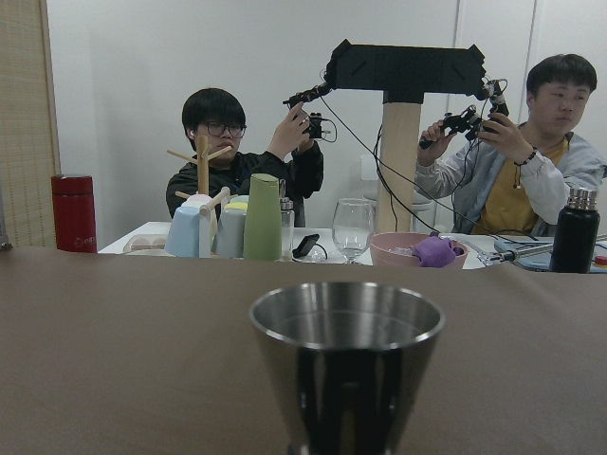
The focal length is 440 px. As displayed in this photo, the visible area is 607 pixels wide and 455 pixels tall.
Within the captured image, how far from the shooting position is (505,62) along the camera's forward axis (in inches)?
97.67

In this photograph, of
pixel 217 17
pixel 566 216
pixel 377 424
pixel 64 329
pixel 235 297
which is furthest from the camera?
pixel 217 17

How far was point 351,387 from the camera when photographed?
17.9 centimetres

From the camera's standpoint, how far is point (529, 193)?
132.6 cm

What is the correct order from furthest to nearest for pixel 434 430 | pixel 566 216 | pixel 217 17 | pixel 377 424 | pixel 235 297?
1. pixel 217 17
2. pixel 566 216
3. pixel 235 297
4. pixel 434 430
5. pixel 377 424

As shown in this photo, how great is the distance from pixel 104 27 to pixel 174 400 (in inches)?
100.22

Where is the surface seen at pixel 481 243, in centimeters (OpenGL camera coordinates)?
(51.7, -3.8, -128.6)

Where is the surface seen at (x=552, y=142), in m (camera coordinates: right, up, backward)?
(0.863, 0.304, -1.530)

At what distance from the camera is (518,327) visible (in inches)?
20.52

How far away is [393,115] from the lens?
4.136 ft

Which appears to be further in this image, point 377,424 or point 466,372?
point 466,372

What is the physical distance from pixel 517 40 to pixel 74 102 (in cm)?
249.2

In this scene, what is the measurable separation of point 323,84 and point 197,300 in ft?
3.019

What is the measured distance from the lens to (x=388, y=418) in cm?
19.0

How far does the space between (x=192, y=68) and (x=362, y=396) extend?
99.79 inches

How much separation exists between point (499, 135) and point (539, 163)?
13.8cm

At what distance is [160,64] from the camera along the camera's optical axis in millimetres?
2427

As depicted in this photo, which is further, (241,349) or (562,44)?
(562,44)

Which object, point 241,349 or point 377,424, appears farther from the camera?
point 241,349

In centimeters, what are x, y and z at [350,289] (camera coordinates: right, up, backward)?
(2.8, -3.6, -26.4)

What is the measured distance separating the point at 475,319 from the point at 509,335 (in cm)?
4.5

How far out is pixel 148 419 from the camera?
0.337 m

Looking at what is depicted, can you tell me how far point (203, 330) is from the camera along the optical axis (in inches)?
19.00
